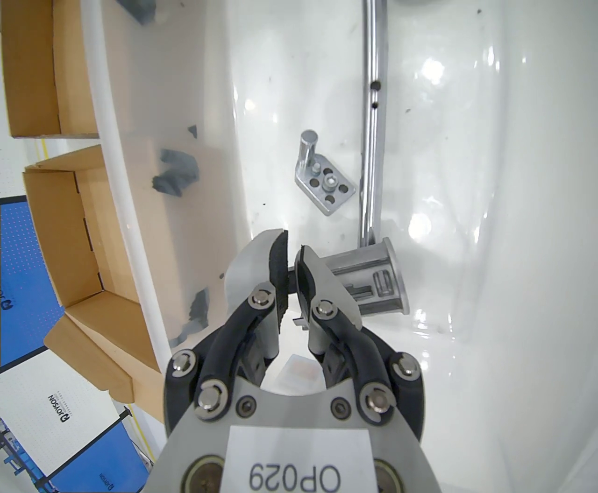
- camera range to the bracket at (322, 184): 6.0 inches.
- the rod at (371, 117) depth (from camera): 5.3 inches.
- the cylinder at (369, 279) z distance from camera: 4.9 inches.
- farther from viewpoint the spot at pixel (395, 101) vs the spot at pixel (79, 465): The spot at pixel (79, 465).
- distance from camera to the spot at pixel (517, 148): 4.3 inches.
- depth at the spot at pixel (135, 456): 102.3 inches.
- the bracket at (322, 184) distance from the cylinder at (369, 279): 2.8 inches.
